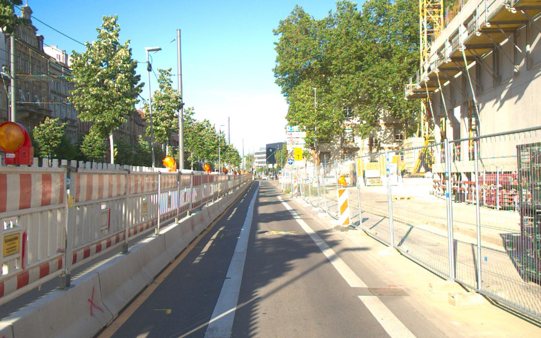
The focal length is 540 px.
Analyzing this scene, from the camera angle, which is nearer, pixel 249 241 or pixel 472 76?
pixel 249 241

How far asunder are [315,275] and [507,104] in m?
21.0

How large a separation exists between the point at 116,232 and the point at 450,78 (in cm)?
3412

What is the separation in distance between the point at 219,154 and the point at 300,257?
157 ft

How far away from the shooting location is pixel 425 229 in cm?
1483

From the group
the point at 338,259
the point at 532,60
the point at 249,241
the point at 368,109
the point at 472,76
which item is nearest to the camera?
the point at 338,259

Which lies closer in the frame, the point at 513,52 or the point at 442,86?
the point at 513,52

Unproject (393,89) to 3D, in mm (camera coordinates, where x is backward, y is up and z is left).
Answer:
(-69962, 9840, -15899)

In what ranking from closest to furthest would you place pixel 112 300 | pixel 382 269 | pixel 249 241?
1. pixel 112 300
2. pixel 382 269
3. pixel 249 241

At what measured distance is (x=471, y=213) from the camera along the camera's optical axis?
1818 cm

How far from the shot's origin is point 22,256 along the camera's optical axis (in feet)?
12.7

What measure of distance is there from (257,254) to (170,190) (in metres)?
2.12

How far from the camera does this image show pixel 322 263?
9672mm

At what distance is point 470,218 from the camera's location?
16.2 meters

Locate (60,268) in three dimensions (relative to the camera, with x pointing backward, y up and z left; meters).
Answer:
(-4.62, -0.81, 1.79)

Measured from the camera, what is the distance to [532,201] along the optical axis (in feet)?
24.9

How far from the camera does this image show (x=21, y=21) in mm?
8610

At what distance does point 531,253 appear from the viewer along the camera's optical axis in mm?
7697

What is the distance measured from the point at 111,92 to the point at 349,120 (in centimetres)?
6154

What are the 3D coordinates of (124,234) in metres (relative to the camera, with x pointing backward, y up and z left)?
(-6.84, -0.79, 1.84)

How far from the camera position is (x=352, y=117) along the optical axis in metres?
76.7

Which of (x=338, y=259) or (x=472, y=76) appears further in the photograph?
(x=472, y=76)

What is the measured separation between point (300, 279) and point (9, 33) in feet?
18.9
